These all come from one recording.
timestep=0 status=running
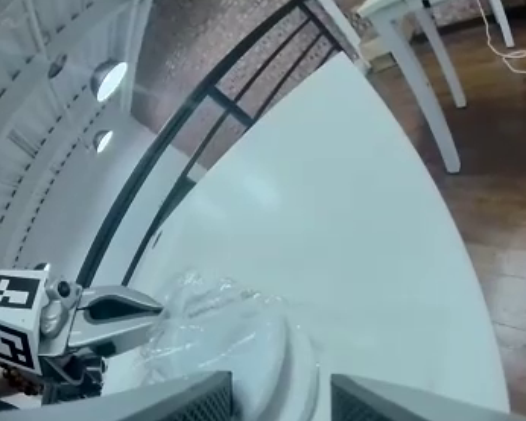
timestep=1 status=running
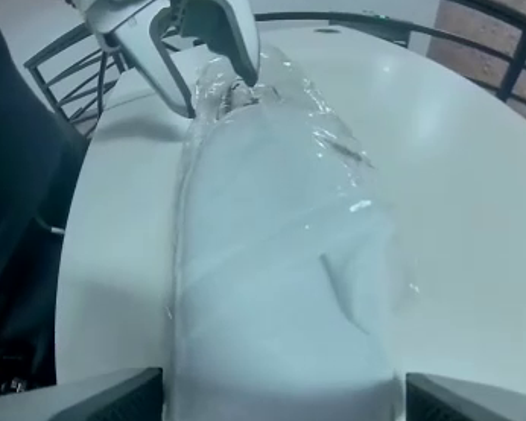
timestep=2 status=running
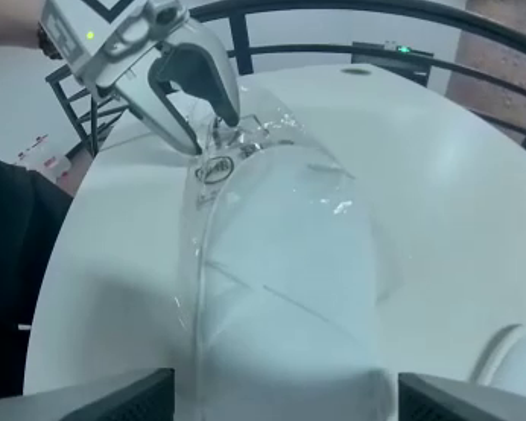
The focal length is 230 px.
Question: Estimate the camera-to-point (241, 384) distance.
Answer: 0.09m or so.

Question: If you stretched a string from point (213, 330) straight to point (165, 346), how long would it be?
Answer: Somewhere around 0.04m.

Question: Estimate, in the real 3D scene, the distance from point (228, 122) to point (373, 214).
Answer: Roughly 0.17m.

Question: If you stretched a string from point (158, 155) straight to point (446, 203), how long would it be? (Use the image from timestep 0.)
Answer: About 1.37m, straight-line.

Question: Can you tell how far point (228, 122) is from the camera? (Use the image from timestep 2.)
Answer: The depth is 0.25m.

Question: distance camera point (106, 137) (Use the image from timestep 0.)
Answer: Point (106, 137) sits about 3.91m away.

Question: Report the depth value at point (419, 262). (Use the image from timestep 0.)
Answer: 0.10m or so.

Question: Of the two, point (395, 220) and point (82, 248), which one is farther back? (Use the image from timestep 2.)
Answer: Point (82, 248) sits farther back.

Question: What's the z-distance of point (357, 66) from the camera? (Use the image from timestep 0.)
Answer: Point (357, 66) sits about 2.04m away.

